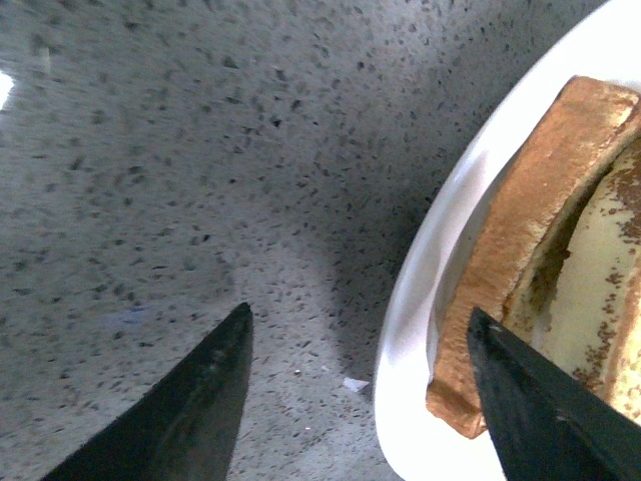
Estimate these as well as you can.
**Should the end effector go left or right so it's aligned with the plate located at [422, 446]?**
right

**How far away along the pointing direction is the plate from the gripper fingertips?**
~0.005 meters

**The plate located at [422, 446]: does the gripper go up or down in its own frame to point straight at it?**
down

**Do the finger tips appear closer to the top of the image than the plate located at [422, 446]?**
yes

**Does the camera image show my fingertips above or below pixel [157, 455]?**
above

